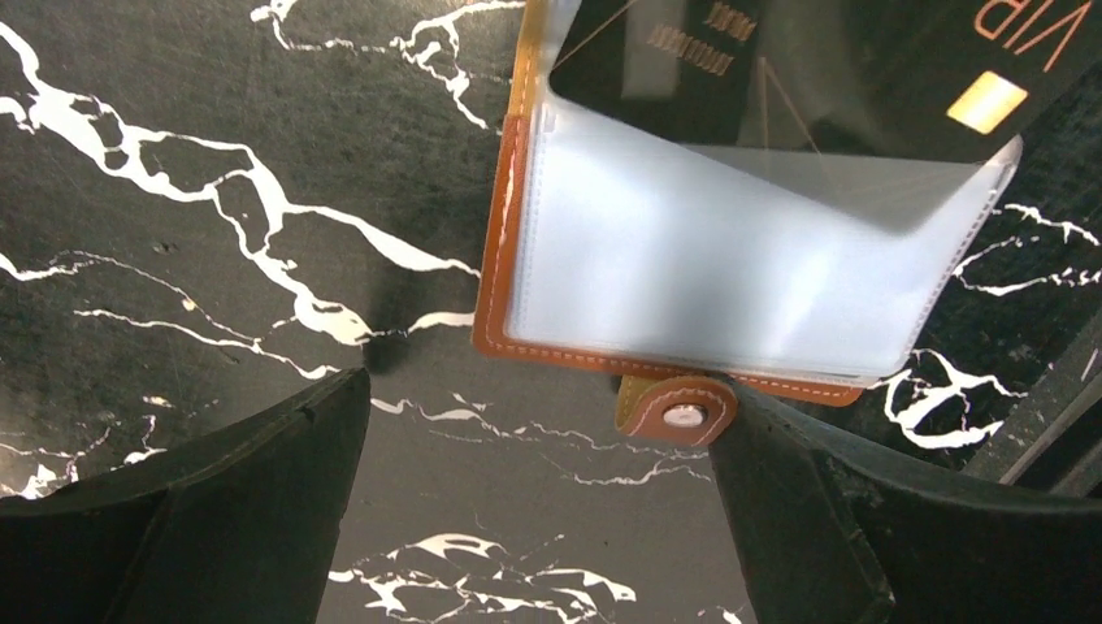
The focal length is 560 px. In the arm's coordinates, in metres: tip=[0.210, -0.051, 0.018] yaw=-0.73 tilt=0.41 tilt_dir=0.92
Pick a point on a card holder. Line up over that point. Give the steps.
Card holder: at (747, 263)
Where the gripper would land: (532, 375)
Offset right in the picture ≈ 0.048 m
Offset up in the picture ≈ 0.038 m
Picture right, in the arm's axes = (cos(yaw), sin(yaw)) = (cos(-0.73), sin(-0.73)) = (0.745, -0.667)
Picture up, in the arm's axes = (-sin(yaw), cos(yaw)) = (0.667, 0.745)
Move = offset right × picture right + offset up × picture up = 0.048 × (0.745, -0.667) + 0.038 × (0.667, 0.745) = (0.061, -0.004) m
New position = tip + move = (0.210, -0.051) + (0.061, -0.004) = (0.271, -0.055) m
Distance to move = √(0.061² + (-0.004)²) = 0.061 m
Lined up before moving (within 0.02 m)? 0.061 ≥ 0.02, so no
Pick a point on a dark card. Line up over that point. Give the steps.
Dark card: at (655, 55)
Where the gripper would land: (532, 375)
Offset right in the picture ≈ 0.024 m
Offset up in the picture ≈ 0.080 m
Picture right, in the arm's axes = (cos(yaw), sin(yaw)) = (cos(-0.73), sin(-0.73)) = (0.745, -0.667)
Picture up, in the arm's axes = (-sin(yaw), cos(yaw)) = (0.667, 0.745)
Move = offset right × picture right + offset up × picture up = 0.024 × (0.745, -0.667) + 0.080 × (0.667, 0.745) = (0.071, 0.044) m
New position = tip + move = (0.210, -0.051) + (0.071, 0.044) = (0.281, -0.007) m
Distance to move = √(0.071² + 0.044²) = 0.084 m
Lined up before moving (within 0.02 m)? 0.084 ≥ 0.02, so no
